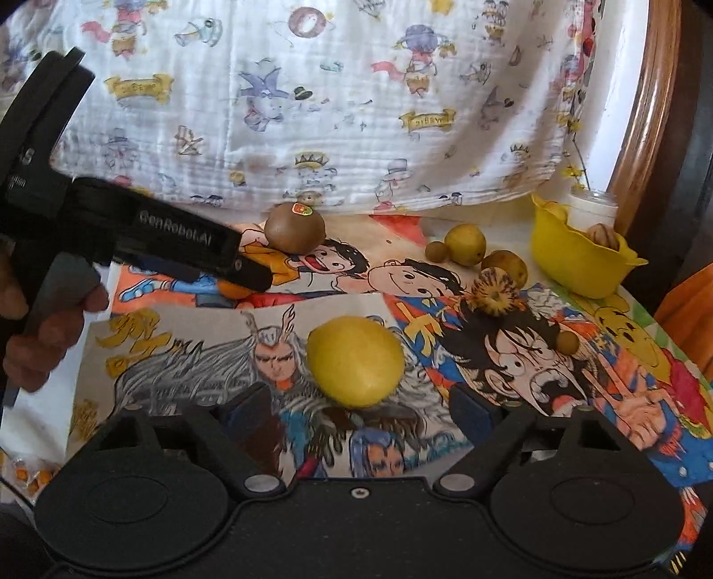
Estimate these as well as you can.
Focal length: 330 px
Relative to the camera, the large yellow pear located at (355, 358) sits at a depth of 190mm.
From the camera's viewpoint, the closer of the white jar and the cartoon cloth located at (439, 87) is the cartoon cloth.
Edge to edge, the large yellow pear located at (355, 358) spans 56mm.
